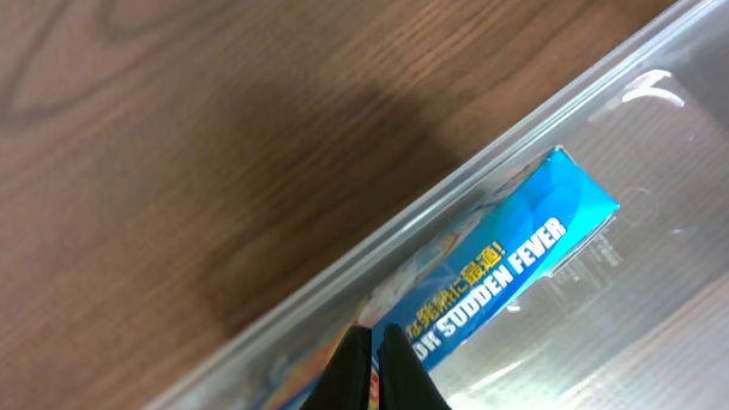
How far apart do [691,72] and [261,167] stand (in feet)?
0.816

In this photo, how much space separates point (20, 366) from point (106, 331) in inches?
2.26

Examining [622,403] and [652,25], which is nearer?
[622,403]

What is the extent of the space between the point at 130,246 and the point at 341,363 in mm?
213

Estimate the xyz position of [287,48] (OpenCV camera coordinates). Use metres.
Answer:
(-0.048, -0.097, 0.241)

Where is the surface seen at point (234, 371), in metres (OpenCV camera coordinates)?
(-0.074, 0.094, 0.219)

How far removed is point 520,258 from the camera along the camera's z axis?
4.15 inches

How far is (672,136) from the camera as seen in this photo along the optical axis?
0.210 m

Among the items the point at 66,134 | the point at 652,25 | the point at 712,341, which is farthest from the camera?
the point at 66,134

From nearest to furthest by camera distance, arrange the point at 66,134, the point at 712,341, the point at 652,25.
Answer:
1. the point at 712,341
2. the point at 652,25
3. the point at 66,134

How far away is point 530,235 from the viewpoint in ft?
0.348

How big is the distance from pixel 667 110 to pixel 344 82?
18.2 centimetres

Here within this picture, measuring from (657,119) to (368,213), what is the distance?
16.8 cm

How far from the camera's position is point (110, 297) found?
0.233 m

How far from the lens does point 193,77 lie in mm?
245

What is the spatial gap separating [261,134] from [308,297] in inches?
3.96

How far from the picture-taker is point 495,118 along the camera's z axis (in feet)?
0.728

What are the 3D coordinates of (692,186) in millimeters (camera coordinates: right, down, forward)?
(176, -10, 206)

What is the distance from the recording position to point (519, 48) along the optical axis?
8.88 inches

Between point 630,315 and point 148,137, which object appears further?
point 148,137

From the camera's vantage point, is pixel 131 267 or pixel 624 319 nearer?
pixel 624 319

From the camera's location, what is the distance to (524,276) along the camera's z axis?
105 mm

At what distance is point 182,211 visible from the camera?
9.23 inches
